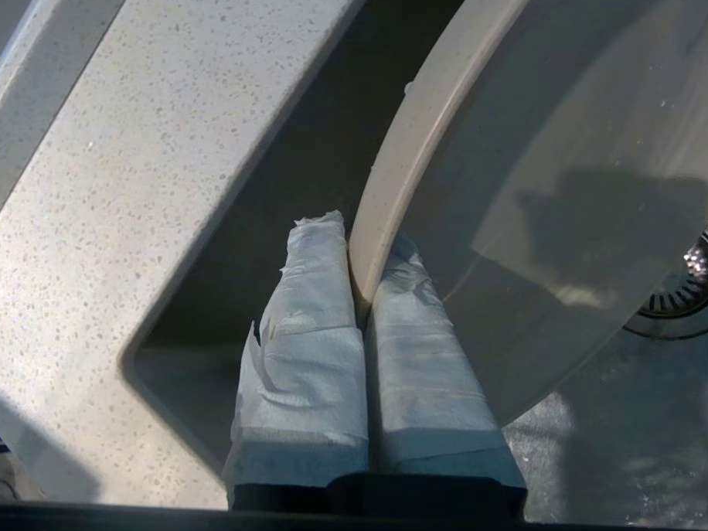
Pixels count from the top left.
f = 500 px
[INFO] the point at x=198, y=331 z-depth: 14.7 in
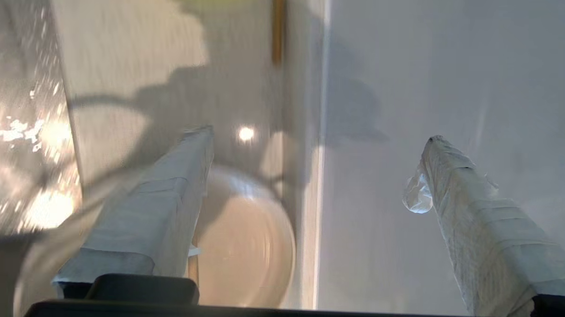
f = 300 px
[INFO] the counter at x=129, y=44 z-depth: 8.6 in
